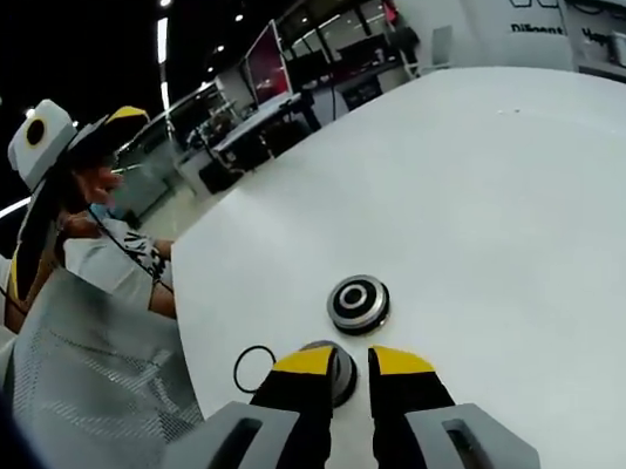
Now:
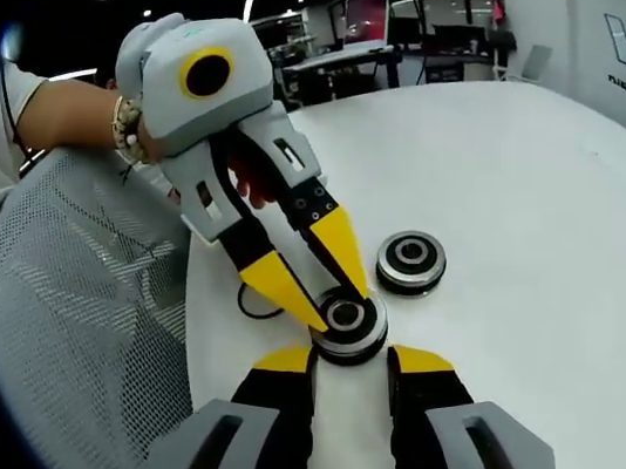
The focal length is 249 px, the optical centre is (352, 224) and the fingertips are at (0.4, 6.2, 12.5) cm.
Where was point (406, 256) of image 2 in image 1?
[350, 302]
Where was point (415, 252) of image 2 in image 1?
[357, 296]
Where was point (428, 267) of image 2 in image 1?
[371, 304]
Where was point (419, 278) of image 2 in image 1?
[367, 316]
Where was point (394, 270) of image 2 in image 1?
[344, 318]
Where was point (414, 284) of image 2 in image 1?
[364, 323]
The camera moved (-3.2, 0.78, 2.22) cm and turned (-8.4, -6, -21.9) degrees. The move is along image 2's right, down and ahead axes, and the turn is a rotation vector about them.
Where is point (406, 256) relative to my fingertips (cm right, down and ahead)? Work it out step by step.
Match in image 1: (350, 302)
Lens distortion: small
With the camera's turn undone = (350, 302) rotated by (8.4, 6, 21.9) degrees = (354, 263)
Parallax in x = 354 - 406 = -52 px
Pixels from centre = 354 - 352 = 2 px
Depth = (focal length * move right - pixels from centre * move ahead) / parallax = (249 * (-3.2) - 2 * 2.22) / (-52) = (-796.8 - 4.44) / (-52) = -801.24 / (-52) = 15.4 cm
Right of the camera = (x - centre x) * depth / focal length = (406 - 352) * 15.4 / 249 = 3.3 cm
Down from the camera = (y - centre y) * depth / focal length = (256 - 224) * 15.4 / 249 = 2.0 cm
Offset = (right, down, depth) - fingertips = (3.3, 2.0, 15.4) - (0.4, 6.2, 12.5) = (2.9, -4.2, 2.9) cm
Would the fingertips close on that exact spot? no
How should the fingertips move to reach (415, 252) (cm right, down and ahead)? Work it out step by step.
Match in image 1: (357, 296)
Lens distortion: small
With the camera's turn undone = (357, 296) rotated by (8.4, 6, 21.9) degrees = (362, 260)
Parallax in x = 362 - 415 = -53 px
Pixels from centre = 362 - 352 = 10 px
Depth = (focal length * move right - pixels from centre * move ahead) / parallax = (249 * (-3.2) - 10 * 2.22) / (-53) = (-796.8 - 22.2) / (-53) = -819 / (-53) = 15.5 cm
Right of the camera = (x - centre x) * depth / focal length = (415 - 352) * 15.5 / 249 = 3.9 cm
Down from the camera = (y - centre y) * depth / focal length = (252 - 224) * 15.5 / 249 = 1.7 cm
Offset = (right, down, depth) - fingertips = (3.9, 1.7, 15.5) - (0.4, 6.2, 12.5) = (3.5, -4.5, 3.0) cm
Would the fingertips close on that exact spot? no
